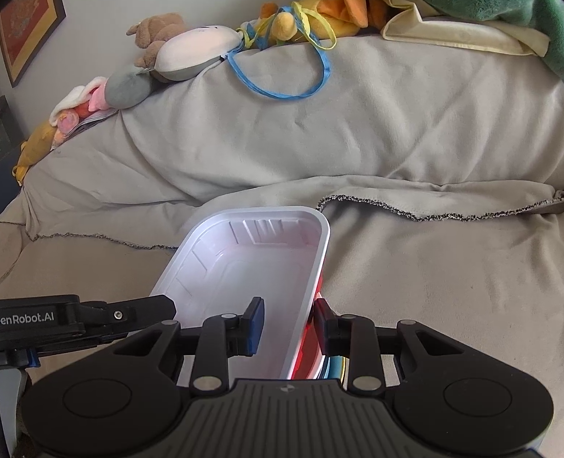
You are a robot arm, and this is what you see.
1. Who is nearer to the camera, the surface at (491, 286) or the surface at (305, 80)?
Going with the surface at (491, 286).
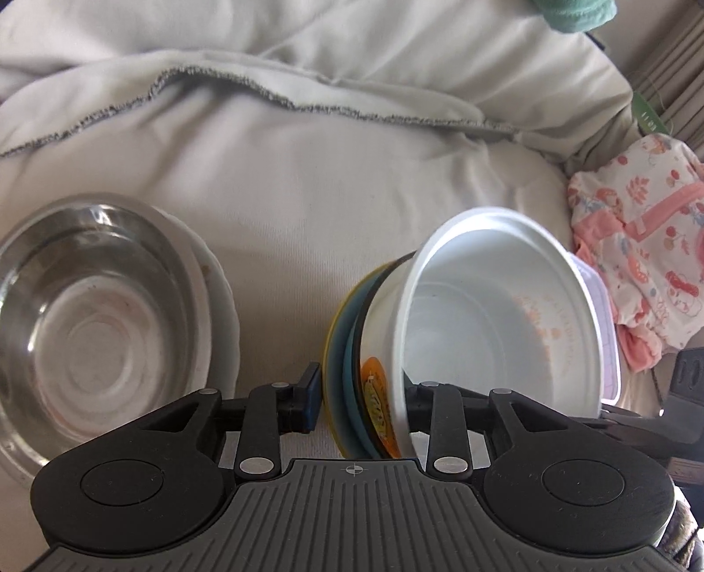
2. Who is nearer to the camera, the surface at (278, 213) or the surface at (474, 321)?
Going with the surface at (474, 321).
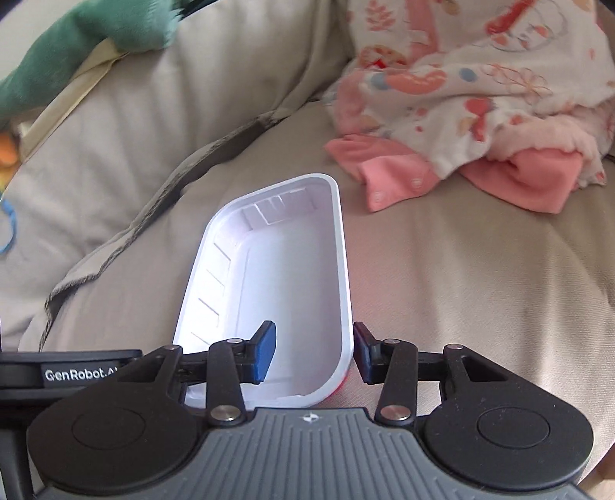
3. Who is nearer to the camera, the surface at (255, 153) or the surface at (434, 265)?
Going with the surface at (434, 265).
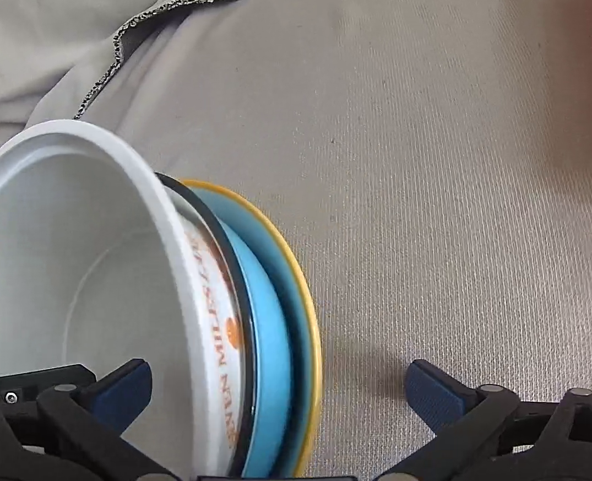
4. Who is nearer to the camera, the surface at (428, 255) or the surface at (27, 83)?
Going with the surface at (428, 255).
